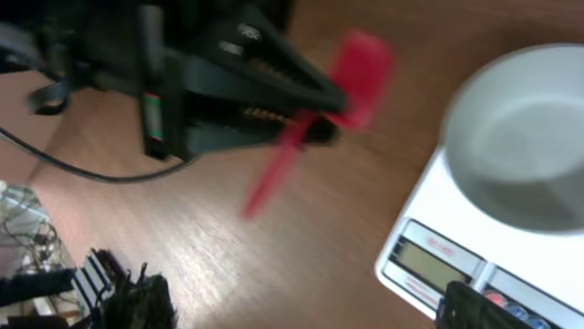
What depth does the camera see pixel <198, 145> at? Use centimetres. A rough figure will do. Answer: 19 centimeters
Distance of pixel <291, 293> from the lens? Use centimetres. A rough figure will do. Answer: 37 centimeters
How far from the camera would you say pixel <31, 183> is? Use centimetres. A rough figure will do. Answer: 76 centimeters
Can you estimate how far pixel <198, 145> is from pixel <492, 318>? Use centimetres. A rough figure will do. Answer: 16 centimeters
Which one is deeper in the image, pixel <525, 28> or pixel <514, 209>? Answer: Pixel <525, 28>
Which one is deeper in the image, pixel <375, 141> or pixel <492, 318>? Answer: Pixel <375, 141>
Pixel <525, 28> to pixel <31, 183>, how far? Use centimetres. A rough figure will do. Answer: 89 centimeters
Between pixel <514, 209> and pixel <375, 141>, how far is it? Use centimetres. A rough figure will do. Answer: 15 centimeters
